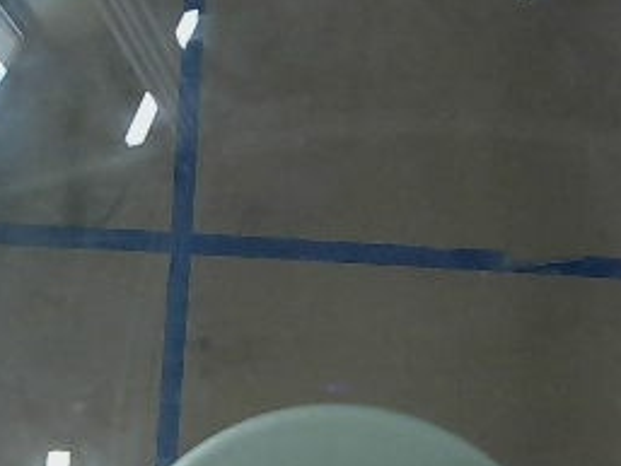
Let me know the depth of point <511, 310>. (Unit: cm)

53.2 cm

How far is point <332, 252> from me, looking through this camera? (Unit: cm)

50.3 cm

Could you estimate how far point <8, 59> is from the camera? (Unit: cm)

20.7 cm

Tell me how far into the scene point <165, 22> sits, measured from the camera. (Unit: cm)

21.7 cm

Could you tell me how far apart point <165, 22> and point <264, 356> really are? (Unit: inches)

11.6 in

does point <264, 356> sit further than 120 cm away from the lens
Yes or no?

no

